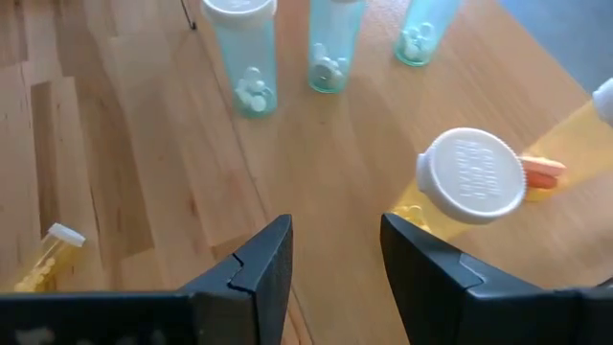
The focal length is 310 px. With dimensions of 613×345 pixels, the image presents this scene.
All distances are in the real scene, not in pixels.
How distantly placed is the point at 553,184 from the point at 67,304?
16.8cm

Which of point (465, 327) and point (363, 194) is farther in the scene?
point (363, 194)

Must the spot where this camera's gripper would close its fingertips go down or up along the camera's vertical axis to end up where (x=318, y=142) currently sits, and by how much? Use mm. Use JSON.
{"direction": "up", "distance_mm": 34}

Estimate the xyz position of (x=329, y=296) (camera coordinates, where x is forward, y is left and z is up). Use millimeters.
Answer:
(123, -7, -49)

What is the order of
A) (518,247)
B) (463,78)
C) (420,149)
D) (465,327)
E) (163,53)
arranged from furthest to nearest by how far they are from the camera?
1. (163,53)
2. (463,78)
3. (420,149)
4. (518,247)
5. (465,327)

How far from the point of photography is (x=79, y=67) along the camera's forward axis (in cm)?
35.4

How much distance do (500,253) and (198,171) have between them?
262 mm

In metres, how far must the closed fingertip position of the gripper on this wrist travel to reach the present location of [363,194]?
0.04

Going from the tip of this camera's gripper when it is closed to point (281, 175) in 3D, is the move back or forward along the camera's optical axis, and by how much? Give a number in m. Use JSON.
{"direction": "forward", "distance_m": 0.036}

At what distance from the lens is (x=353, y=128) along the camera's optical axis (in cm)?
16.1

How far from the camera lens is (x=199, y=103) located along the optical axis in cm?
34.2

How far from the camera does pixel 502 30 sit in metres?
0.21

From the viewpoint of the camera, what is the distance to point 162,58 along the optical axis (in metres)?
0.37

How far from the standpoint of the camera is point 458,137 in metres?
0.08

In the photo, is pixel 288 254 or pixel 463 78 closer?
pixel 288 254

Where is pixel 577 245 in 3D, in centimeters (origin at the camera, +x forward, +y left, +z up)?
(13.8, -11.8, -3.3)

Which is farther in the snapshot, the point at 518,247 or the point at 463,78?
the point at 463,78

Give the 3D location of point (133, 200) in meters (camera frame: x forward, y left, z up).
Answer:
(0.289, 0.168, -0.026)

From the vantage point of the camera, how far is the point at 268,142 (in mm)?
153

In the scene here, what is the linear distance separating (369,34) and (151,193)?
0.780 ft

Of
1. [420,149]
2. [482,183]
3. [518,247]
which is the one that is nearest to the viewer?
[482,183]

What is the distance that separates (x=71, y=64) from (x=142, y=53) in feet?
0.26

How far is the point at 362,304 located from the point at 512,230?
0.08 meters

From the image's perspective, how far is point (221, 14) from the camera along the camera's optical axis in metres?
0.10

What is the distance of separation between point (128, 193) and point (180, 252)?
0.08 metres

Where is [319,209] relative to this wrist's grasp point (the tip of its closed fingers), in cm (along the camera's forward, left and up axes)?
(3.1, 0.7, 0.2)

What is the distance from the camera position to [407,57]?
0.583ft
